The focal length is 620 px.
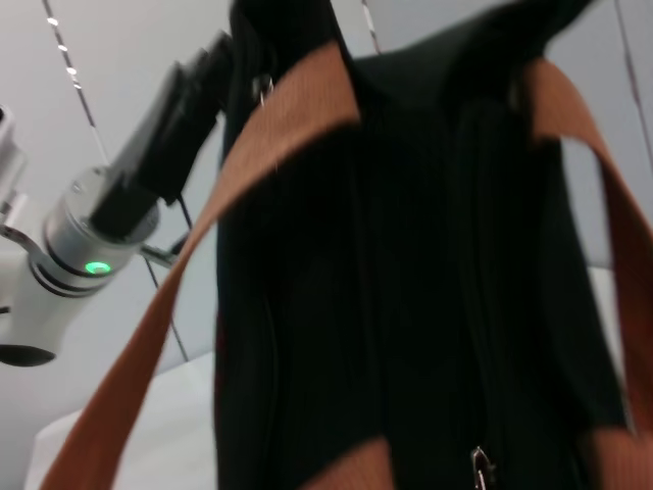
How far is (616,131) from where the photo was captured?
61.6cm

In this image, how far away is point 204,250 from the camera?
2.718 ft

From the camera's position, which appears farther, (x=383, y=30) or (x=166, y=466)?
(x=383, y=30)

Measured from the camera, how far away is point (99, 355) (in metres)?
0.78

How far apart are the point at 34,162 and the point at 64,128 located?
54mm

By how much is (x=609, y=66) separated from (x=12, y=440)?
0.79m

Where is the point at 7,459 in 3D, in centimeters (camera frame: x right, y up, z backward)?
(-39.4, -25.8, -75.3)

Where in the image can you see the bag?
[307, 307]

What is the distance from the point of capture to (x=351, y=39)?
2.880 ft

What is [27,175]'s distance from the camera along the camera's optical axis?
73.3 centimetres

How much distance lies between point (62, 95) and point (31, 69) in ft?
0.14

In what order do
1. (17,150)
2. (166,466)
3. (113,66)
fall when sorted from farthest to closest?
(113,66), (166,466), (17,150)

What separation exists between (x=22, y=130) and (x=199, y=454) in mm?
428

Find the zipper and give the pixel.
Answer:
(471,307)

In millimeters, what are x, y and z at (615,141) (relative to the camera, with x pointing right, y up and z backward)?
(281, 105, -621)

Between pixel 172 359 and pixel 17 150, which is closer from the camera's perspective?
pixel 17 150

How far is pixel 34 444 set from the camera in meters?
0.76

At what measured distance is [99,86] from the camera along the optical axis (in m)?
0.76

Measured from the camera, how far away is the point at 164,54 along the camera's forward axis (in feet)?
2.56
